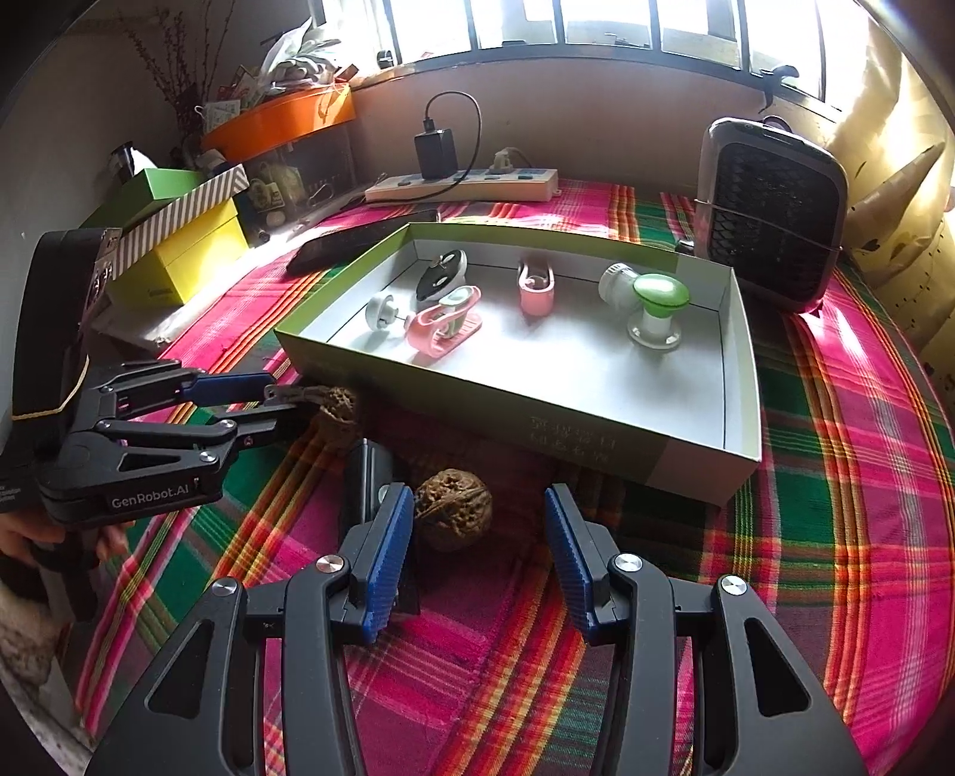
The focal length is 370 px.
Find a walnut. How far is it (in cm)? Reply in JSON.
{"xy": [452, 502], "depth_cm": 11.9}
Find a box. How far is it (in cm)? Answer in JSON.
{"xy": [565, 386], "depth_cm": 17.7}
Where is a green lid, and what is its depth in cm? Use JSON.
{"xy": [661, 295], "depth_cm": 16.9}
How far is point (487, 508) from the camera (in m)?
0.12
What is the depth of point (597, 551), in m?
0.08
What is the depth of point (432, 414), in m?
0.17
